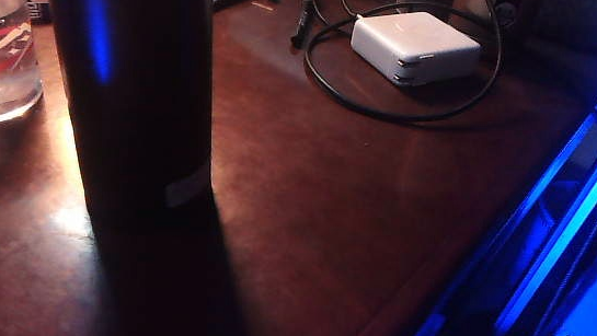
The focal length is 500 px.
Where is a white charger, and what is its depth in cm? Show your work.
Pixel: (414, 49)
Endpoints: (359, 53), (478, 44)
Span in the image = √((478 − 359)² + (53 − 44)²) = 119 px
True span ≈ 9.4 cm
Distance from the camera = focal length × true span ÷ span in the image = 500 × 9.4 ÷ 119 = 39.5 cm
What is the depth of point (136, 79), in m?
0.197
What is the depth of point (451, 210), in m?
0.281
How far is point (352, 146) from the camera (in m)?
0.321
